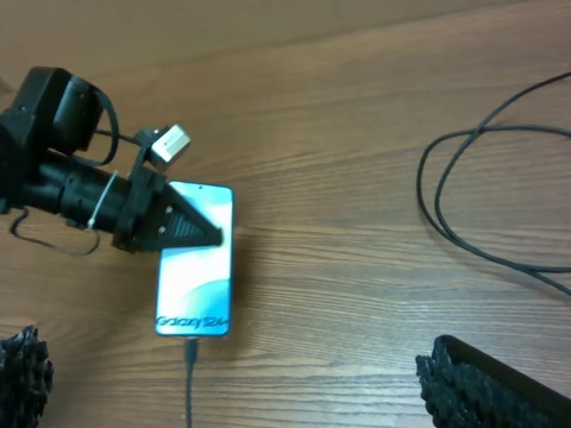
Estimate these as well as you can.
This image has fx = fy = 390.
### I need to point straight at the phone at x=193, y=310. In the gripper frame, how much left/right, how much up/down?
5.1 cm left, then 17.4 cm down

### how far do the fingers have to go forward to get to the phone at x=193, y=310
23.2 cm

